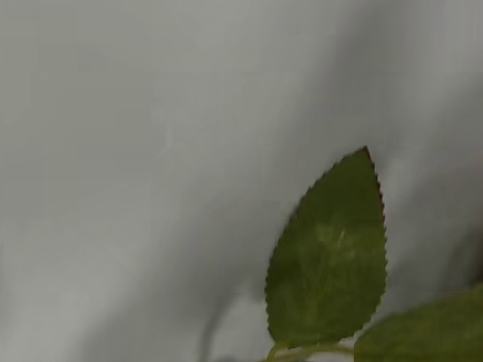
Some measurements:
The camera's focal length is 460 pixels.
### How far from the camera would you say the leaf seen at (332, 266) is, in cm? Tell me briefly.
Seen from the camera, the leaf seen at (332, 266) lies at a depth of 13 centimetres.

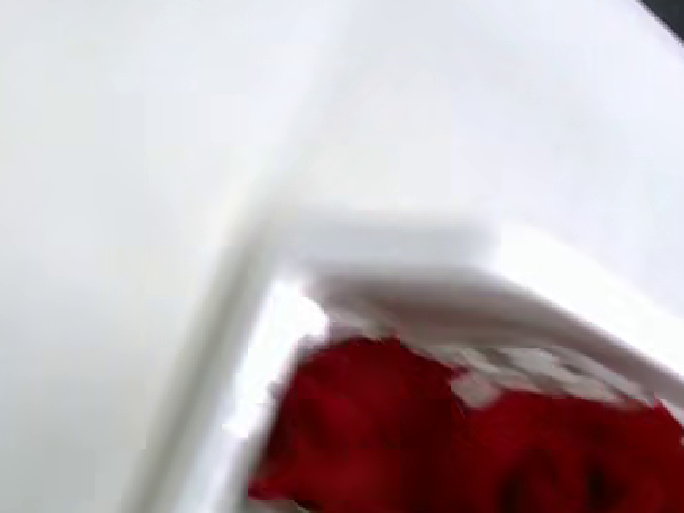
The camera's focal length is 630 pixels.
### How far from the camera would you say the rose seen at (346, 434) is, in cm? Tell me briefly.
Seen from the camera, the rose seen at (346, 434) lies at a depth of 20 centimetres.

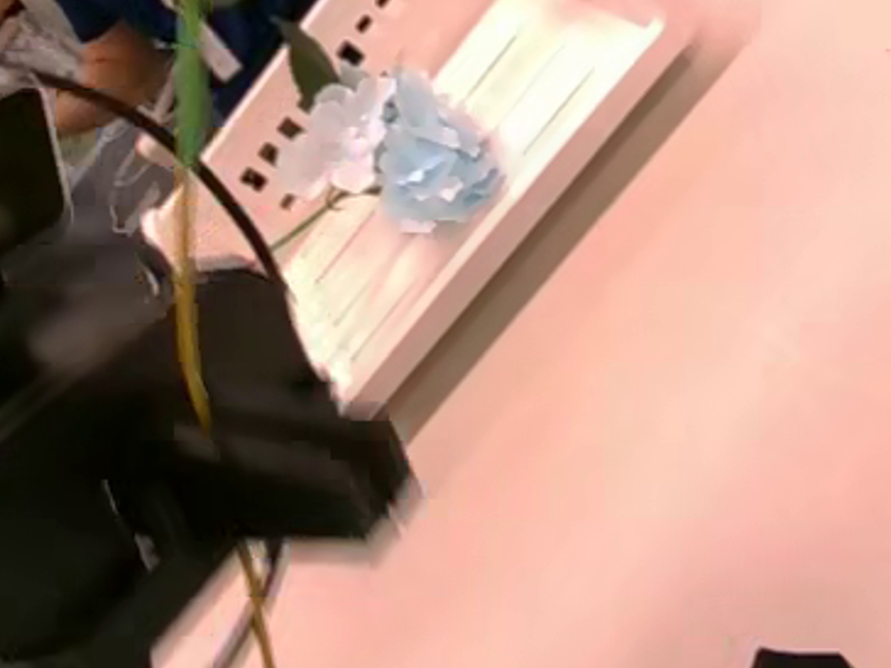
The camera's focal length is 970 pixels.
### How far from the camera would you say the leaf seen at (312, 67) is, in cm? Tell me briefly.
Seen from the camera, the leaf seen at (312, 67) lies at a depth of 65 centimetres.

